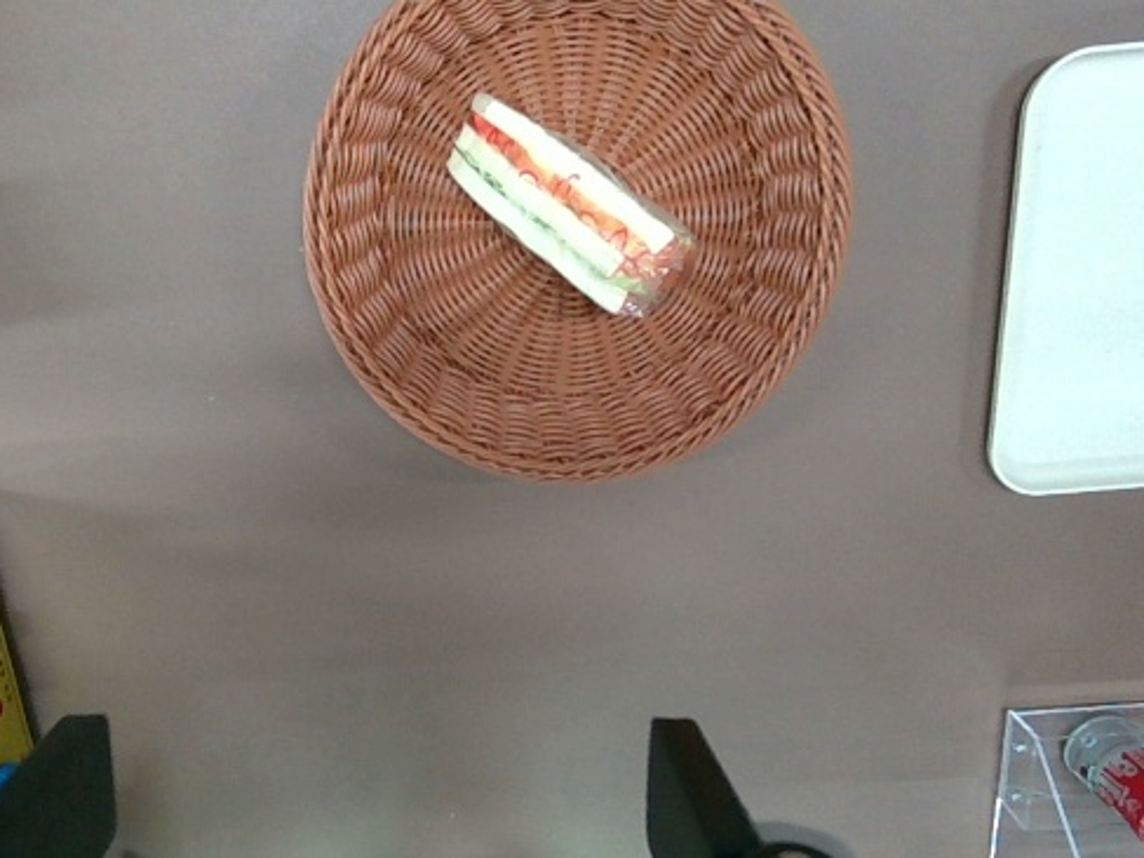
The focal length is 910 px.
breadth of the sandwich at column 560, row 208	5.2 cm.
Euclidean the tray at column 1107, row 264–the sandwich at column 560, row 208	35.1 cm.
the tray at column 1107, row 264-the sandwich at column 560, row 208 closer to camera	The sandwich.
